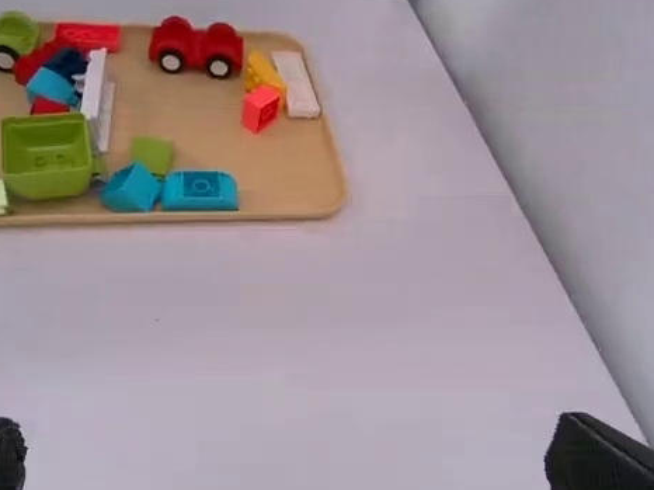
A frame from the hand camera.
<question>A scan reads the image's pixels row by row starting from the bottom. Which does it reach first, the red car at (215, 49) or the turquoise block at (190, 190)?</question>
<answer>The turquoise block</answer>
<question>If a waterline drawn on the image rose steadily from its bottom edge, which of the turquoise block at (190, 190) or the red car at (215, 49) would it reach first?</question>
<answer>The turquoise block</answer>
